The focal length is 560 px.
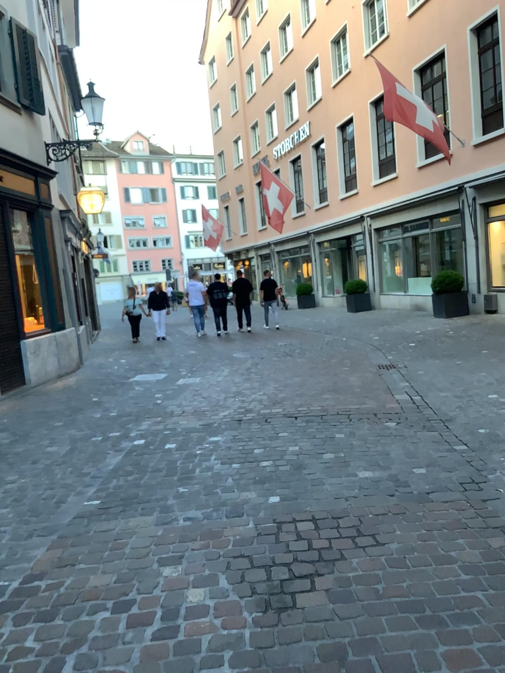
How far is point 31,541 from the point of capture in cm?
311

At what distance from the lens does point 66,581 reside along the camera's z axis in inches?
103

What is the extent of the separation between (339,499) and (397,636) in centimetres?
127

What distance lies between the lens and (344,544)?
8.85 feet

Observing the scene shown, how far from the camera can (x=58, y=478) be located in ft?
13.5

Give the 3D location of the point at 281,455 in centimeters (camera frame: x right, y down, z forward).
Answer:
(22, 93, 419)

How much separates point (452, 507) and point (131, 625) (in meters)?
1.77

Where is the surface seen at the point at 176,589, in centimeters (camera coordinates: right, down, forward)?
(-32, 112, 243)

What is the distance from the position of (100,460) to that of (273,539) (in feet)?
6.93

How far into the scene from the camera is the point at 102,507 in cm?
348

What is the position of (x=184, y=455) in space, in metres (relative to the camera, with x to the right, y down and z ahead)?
(-0.52, 0.98, 4.40)

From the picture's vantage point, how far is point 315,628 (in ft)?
6.78

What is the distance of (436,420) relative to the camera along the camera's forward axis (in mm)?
4742

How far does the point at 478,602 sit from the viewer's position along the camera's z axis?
217 cm

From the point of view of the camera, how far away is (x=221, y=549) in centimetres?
275
